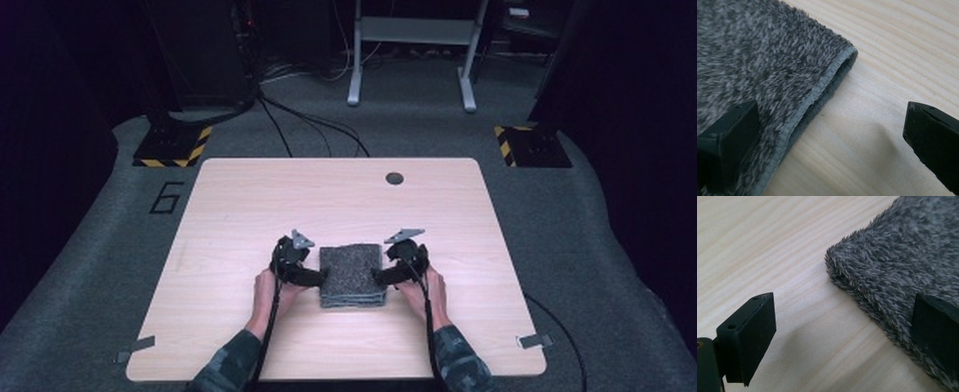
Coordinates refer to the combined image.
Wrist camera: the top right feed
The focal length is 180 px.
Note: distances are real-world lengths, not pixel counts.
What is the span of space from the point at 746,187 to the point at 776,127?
28 millimetres

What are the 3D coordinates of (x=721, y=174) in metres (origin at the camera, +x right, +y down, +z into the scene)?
(-0.037, 0.027, 0.059)

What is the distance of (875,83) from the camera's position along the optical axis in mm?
127

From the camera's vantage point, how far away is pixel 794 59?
0.319ft

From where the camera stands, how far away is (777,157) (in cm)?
7.8

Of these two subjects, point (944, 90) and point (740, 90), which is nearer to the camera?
point (740, 90)

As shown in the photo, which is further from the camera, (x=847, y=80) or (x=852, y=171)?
(x=847, y=80)

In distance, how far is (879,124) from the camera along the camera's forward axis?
115 mm

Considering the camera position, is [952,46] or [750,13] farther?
[952,46]

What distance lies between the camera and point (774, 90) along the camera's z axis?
0.091m

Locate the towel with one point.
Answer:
[723, 61]

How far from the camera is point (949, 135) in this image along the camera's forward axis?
67 millimetres

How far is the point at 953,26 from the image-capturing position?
0.496ft

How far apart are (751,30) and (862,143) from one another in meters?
0.099

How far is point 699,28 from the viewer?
0.360 ft

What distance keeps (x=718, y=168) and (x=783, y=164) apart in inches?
1.85

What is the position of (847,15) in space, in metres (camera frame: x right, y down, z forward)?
(0.016, -0.068, 0.149)

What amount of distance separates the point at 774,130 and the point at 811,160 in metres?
0.034
